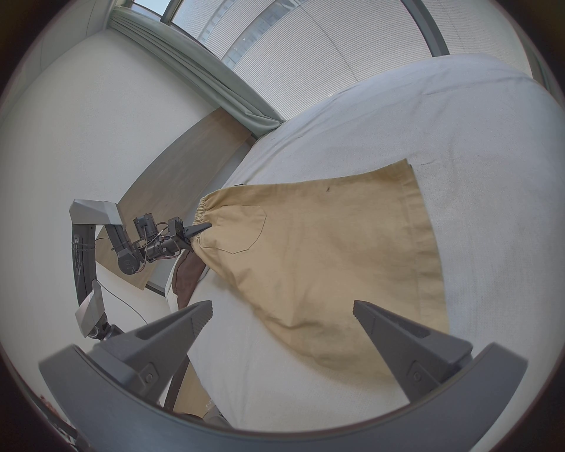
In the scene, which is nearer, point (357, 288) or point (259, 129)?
point (357, 288)

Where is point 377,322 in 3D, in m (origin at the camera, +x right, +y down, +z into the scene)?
(0.050, 0.049, 0.064)

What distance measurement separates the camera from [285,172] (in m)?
0.461

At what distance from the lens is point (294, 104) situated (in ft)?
3.359

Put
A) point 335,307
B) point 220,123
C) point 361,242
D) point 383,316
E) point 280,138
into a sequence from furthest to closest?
1. point 220,123
2. point 280,138
3. point 361,242
4. point 335,307
5. point 383,316

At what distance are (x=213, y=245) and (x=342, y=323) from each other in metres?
0.256

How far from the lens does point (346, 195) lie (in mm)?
226

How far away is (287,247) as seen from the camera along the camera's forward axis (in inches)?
9.54

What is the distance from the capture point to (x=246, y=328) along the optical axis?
0.724ft

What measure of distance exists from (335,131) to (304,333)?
513 millimetres

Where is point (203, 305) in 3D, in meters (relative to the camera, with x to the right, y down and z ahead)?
(-0.048, 0.049, 0.082)

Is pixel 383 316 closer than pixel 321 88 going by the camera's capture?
Yes

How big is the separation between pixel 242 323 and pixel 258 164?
686mm

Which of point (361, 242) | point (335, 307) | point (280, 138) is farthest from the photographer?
point (280, 138)

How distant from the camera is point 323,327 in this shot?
0.144m

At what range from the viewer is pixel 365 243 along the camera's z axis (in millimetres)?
170

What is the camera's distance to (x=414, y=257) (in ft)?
0.412

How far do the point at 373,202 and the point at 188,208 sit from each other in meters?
1.022

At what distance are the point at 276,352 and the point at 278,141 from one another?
846mm

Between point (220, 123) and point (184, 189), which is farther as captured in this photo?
point (220, 123)

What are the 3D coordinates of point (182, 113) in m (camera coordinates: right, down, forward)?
(-0.788, -0.904, 0.900)

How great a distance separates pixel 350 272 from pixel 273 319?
11.6 centimetres

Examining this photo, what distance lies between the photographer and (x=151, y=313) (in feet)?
2.211
